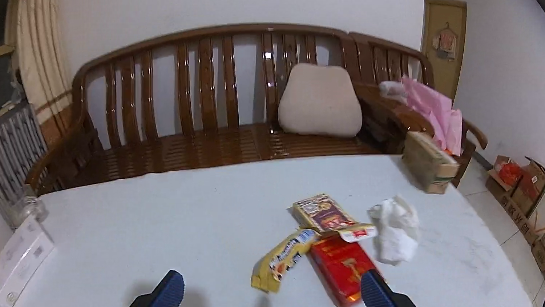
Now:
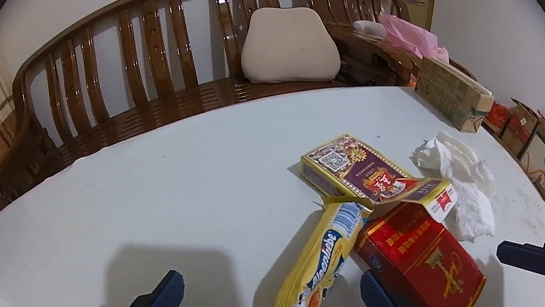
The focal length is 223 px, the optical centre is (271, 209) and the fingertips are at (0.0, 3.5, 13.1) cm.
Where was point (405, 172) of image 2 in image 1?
[351, 218]
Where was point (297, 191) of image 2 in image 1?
[287, 221]
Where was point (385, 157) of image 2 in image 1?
[342, 208]
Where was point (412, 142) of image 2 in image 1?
[375, 201]
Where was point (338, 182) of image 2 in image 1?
[308, 219]
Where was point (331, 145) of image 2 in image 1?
[312, 199]
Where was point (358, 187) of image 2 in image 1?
[318, 223]
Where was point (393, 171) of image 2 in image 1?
[343, 217]
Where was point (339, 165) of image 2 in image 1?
[312, 210]
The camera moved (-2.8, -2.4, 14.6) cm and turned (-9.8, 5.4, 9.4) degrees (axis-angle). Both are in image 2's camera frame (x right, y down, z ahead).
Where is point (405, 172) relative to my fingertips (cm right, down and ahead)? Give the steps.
In image 1: (351, 218)
Lens distortion: too large to triangulate
Depth ≈ 15.4 cm
Right of the camera ≈ 10.7 cm
Down from the camera ≈ -2.9 cm
From the fingertips = (right, down, depth) - fingertips = (10.7, -2.9, 15.4) - (0.0, 3.5, 13.1) = (10.7, -6.4, 2.3) cm
If I closed now, would that point be between the fingertips? no
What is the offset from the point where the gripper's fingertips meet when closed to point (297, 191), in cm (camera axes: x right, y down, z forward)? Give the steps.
In image 1: (287, 221)
Lens distortion: small
Corrected for the turn = (287, 221) rotated by (9.8, -5.4, -9.4) degrees = (265, 182)
Shift in x = 265 - 297 = -32 px
Pixels from centre = 265 - 271 = -6 px
Depth = (focal length · move right - pixels from centre · move ahead) / shift = (223 · (-2.8) - (-6) · 14.6) / (-32) = (-624.4 - (-87.6)) / (-32) = -536.8 / (-32) = 16.8 cm
Right of the camera = (x - centre x) · depth / focal length = (297 - 271) · 16.8 / 223 = 2.0 cm
Down from the camera = (y - centre y) · depth / focal length = (191 - 209) · 16.8 / 223 = -1.4 cm
From the fingertips = (right, down, depth) - fingertips = (2.0, -1.4, 16.8) - (0.0, 3.5, 13.1) = (2.0, -4.9, 3.7) cm
If I closed now, would that point be between the fingertips? no
